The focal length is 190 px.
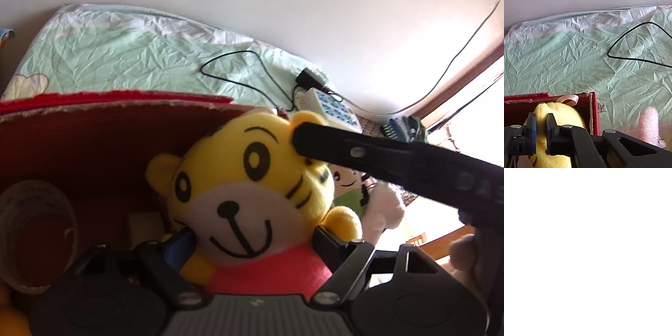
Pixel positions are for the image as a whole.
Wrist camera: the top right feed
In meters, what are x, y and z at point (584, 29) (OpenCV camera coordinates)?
(-0.007, -0.142, 0.508)

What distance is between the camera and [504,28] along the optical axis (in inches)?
23.93

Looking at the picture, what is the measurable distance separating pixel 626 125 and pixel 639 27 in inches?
10.18

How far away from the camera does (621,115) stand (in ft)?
1.100

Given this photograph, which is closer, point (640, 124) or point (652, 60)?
point (640, 124)

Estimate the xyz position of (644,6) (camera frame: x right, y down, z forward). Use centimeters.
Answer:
(16.9, -21.2, 51.6)

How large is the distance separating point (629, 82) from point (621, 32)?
0.512 feet

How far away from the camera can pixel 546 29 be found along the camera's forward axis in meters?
0.524

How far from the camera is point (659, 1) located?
0.512 meters

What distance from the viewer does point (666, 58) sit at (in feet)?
1.309

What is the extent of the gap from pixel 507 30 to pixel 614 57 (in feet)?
1.351

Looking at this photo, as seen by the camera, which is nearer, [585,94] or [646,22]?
[585,94]

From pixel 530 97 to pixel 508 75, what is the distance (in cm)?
24.8

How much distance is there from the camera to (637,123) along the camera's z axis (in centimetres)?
32.0

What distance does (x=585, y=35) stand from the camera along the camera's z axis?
492 mm

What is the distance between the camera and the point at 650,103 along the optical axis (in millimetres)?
341

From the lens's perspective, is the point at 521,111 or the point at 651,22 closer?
the point at 521,111
